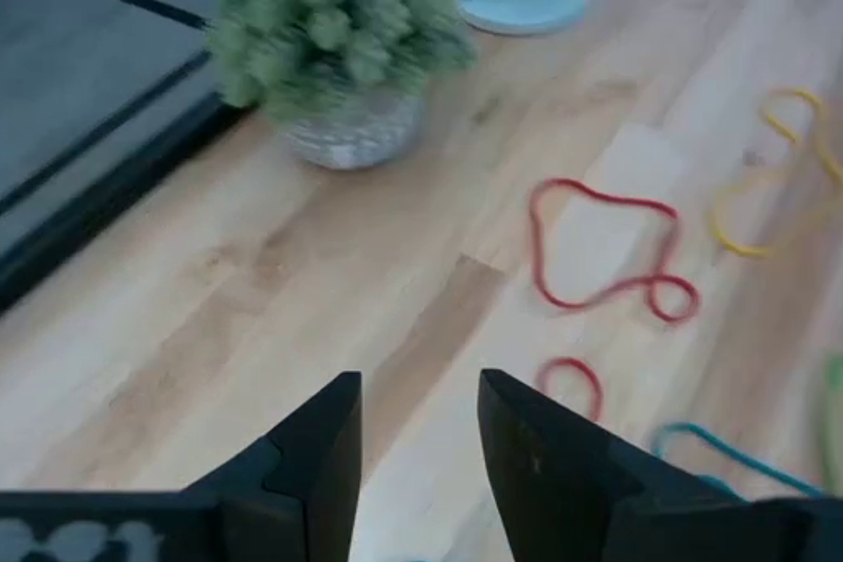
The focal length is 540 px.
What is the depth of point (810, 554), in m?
0.036
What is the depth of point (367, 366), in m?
0.261
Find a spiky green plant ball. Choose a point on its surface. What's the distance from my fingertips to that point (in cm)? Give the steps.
Where the fingertips would meet: pixel (425, 395), depth ~ 11.0 cm
Spiky green plant ball: pixel (304, 51), depth ~ 25.5 cm
Ahead = object depth - fingertip depth = 25.5 - 11.0 = 14.5 cm
Right of the fingertips ~ -4.5 cm
Down from the fingertips ~ -13.9 cm
Total distance = sqrt(ahead**2 + right**2 + down**2) = sqrt(14.5**2 + (-4.5)**2 + (-13.9)**2) = 20.6 cm
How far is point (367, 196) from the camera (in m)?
0.324
